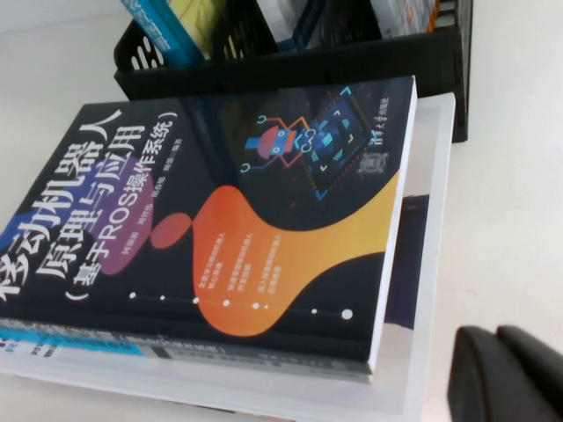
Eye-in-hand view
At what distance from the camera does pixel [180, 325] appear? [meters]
0.257 meters
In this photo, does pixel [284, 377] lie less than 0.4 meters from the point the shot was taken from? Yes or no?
yes
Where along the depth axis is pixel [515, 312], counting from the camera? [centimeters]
29.6 centimeters
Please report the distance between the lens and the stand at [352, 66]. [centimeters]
34.7 centimeters
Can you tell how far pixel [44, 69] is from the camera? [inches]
23.4 inches
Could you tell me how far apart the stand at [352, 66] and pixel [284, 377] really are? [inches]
8.0 inches
